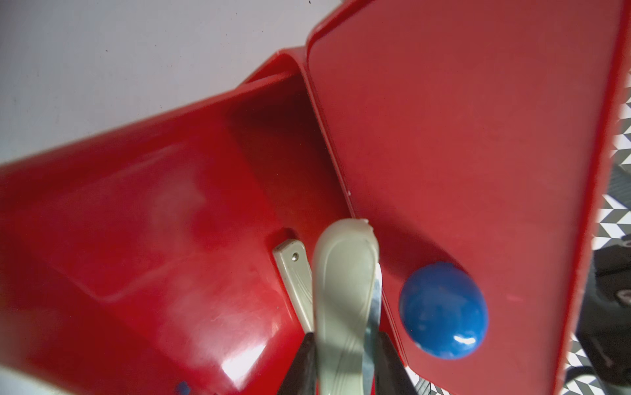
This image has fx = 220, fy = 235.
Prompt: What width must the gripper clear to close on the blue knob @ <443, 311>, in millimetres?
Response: 31 mm

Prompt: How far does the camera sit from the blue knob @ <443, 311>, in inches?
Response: 3.2 in

